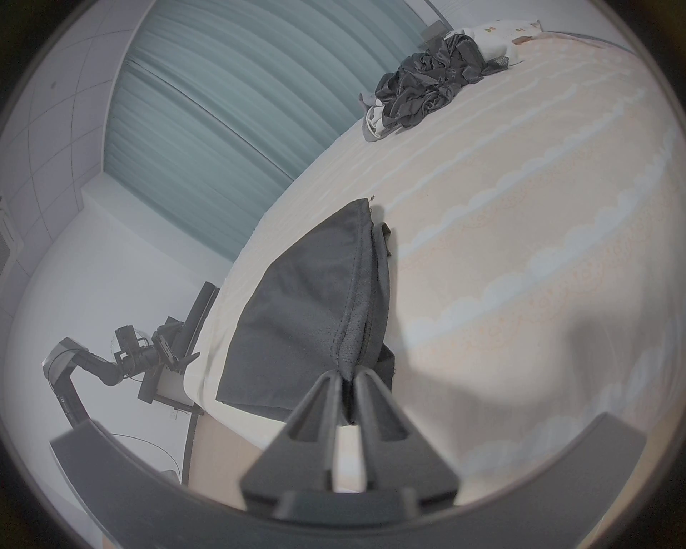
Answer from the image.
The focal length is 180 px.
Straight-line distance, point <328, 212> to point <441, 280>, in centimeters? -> 26.2 cm
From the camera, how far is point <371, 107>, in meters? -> 0.354 m
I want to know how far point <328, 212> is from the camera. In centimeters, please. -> 32.7 cm
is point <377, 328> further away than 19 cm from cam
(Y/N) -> N
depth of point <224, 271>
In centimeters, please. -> 234.5 cm
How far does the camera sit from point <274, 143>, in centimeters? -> 135.7 cm
